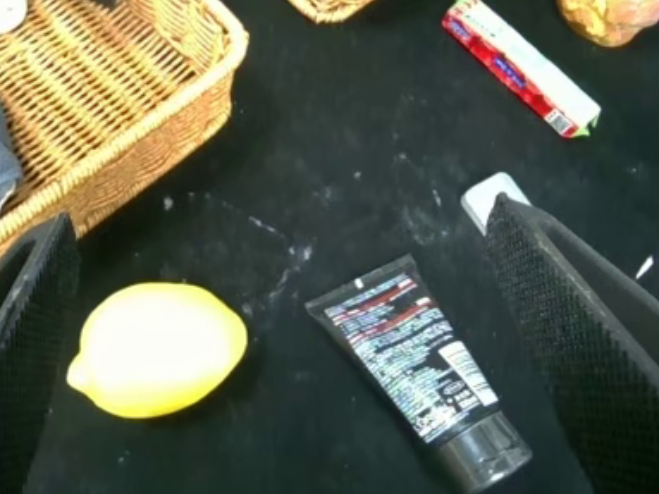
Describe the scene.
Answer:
Several items are spread over a dark, scuffed surface, seen between two textured black gripper fingers. A yellow lemon and a dark squeeze tube lie in front, with a woven basket at the upper left. A red and white carton and a few partly visible objects are farther back.
Camera-to-surface at (369, 482) range (millimetres)? No need to be exact. Return JSON.
Answer:
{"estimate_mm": 310}
how far apart the lemon at (157, 348) and the point at (520, 66)
[millimetres] No need to be exact. Return JSON.
Answer:
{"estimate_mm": 326}
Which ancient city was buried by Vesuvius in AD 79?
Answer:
Pompeii was buried when Mount Vesuvius erupted in AD 79.
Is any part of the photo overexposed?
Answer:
Yes, the lemon's top is washed out
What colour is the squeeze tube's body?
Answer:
Black or very dark grey
Please tell me the depth of the lemon at (157, 348) as seen from the camera. [millimetres] No need to be exact. Return JSON.
Answer:
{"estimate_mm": 250}
In terms of distance to the camera, which is greater: the point at (520, 66) or the surface at (245, 243)? Return JSON.
Answer:
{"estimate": "point at (520, 66)"}
